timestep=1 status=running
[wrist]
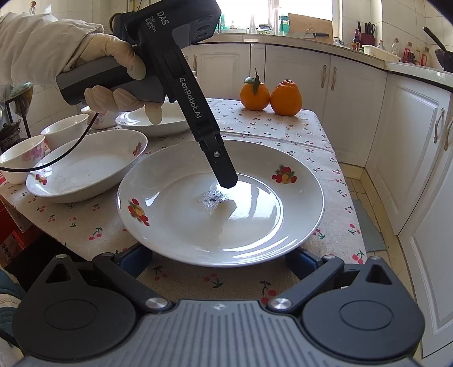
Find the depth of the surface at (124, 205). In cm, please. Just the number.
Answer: 14.2
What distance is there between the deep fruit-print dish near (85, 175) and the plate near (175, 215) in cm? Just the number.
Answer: 16.9
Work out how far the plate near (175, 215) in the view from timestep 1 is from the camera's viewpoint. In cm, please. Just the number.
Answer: 16.9
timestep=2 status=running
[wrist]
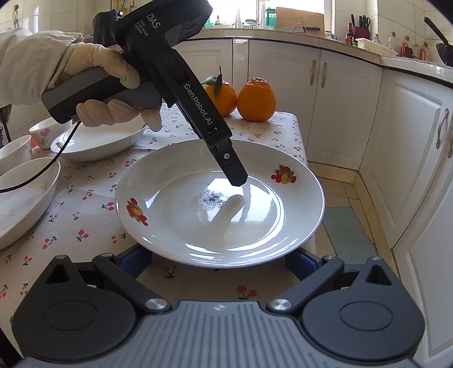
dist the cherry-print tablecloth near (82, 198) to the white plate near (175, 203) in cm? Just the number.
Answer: 12.5
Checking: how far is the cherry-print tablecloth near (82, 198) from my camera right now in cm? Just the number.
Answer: 20.9
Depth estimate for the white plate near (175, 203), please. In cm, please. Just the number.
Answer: 17.9
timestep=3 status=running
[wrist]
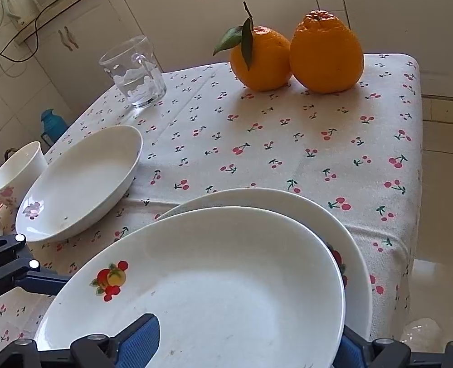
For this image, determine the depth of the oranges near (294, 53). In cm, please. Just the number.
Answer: 34.1
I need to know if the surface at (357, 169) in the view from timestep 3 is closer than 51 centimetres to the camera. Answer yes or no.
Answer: yes
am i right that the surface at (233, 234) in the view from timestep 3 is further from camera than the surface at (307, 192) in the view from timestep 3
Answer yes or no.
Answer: no
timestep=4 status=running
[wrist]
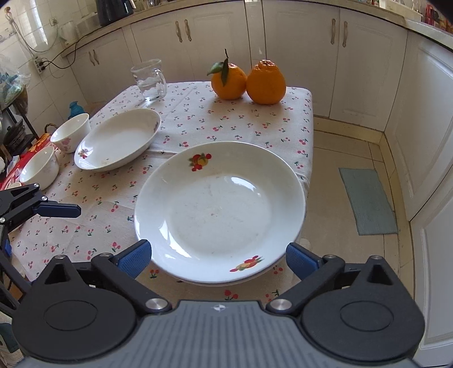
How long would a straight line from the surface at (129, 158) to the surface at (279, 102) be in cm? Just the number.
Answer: 31.5
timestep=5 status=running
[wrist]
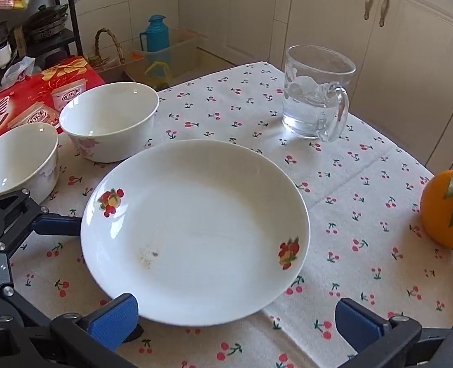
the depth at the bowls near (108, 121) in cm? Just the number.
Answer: 34.6
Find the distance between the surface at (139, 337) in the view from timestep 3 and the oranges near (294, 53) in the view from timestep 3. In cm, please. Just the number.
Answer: 32.2
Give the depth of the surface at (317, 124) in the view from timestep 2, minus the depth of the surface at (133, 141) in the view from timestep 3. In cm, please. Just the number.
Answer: 67.6
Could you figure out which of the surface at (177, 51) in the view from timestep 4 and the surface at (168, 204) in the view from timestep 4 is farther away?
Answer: surface at (177, 51) in the view from timestep 4
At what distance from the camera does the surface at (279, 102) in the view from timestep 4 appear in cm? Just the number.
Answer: 40.0
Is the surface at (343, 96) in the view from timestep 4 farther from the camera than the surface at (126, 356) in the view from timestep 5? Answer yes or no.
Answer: yes
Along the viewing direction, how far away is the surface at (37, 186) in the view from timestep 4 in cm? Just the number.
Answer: 18.8
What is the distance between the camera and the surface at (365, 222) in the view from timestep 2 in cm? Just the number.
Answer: 91.3
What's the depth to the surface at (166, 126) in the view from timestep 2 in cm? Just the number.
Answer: 38.6
